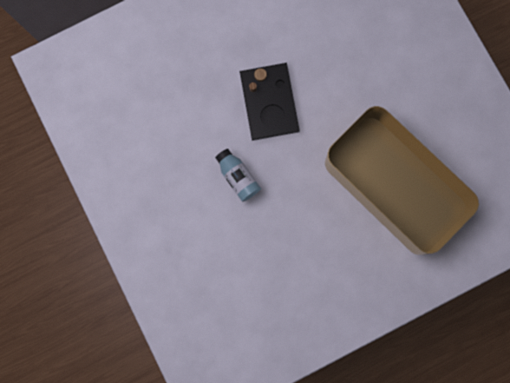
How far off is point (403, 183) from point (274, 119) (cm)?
27

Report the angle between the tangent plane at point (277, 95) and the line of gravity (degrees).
90

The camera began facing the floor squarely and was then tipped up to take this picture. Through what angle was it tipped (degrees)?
9

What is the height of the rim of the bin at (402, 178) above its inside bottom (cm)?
7

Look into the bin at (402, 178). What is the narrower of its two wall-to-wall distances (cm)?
13

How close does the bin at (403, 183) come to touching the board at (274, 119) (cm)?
7

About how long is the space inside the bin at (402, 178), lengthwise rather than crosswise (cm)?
26

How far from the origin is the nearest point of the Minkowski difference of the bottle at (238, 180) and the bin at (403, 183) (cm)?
13

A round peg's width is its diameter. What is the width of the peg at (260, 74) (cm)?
2

